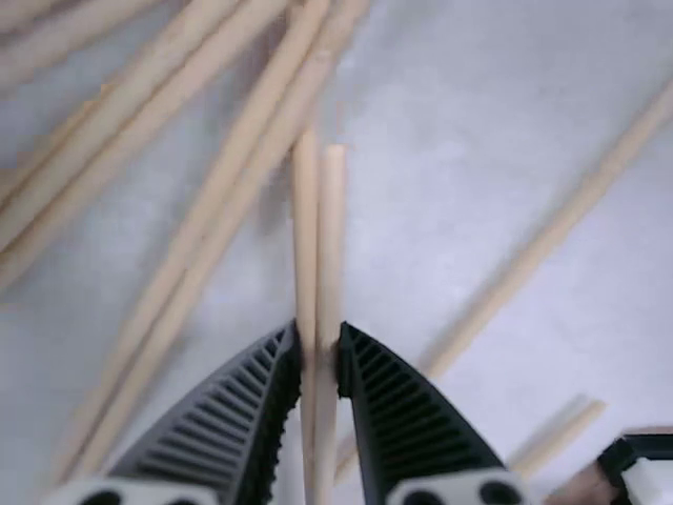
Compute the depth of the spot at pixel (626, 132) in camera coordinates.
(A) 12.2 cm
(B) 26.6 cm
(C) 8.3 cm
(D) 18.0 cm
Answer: A
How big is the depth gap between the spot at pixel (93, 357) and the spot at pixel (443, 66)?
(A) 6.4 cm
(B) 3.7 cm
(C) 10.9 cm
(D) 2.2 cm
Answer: B
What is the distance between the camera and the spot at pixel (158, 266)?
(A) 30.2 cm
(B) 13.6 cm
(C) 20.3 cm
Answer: B
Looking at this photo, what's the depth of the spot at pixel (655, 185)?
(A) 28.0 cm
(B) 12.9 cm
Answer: B
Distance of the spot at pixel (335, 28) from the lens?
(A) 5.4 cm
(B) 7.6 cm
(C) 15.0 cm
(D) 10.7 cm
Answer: D
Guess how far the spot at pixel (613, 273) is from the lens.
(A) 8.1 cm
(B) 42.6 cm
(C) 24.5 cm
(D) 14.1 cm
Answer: D
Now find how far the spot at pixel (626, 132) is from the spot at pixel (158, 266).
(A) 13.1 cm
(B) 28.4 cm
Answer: A
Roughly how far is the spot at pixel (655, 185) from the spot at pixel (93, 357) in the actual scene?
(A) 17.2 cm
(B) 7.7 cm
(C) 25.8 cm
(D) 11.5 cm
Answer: A
